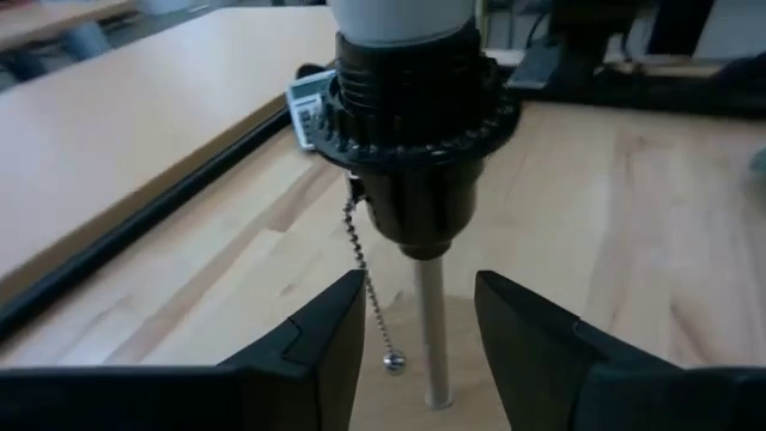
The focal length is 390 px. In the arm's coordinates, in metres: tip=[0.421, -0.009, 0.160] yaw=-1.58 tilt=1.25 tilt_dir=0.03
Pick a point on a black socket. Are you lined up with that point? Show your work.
Black socket: at (413, 108)
Spot straight below the gripper: (422, 286)
Error right in the picture ~ 0.001 m
Error up in the picture ~ 0.011 m
Picture right, in the arm's axes = (cos(yaw), sin(yaw)) = (cos(-1.58), sin(-1.58)) = (-0.009, -1.000)
Picture up, in the arm's axes = (-sin(yaw), cos(yaw)) = (1.000, -0.009)
Move = error right * picture right + error up * picture up = 0.001 * (-0.009, -1.000) + 0.011 * (1.000, -0.009) = (0.011, -0.001) m
New position = tip + move = (0.421, -0.009) + (0.011, -0.001) = (0.432, -0.010) m
Distance to move = sqrt(0.011**2 + (-0.001)**2) = 0.011 m
Lined up (within 0.02 m)? 0.011 < 0.02, so yes
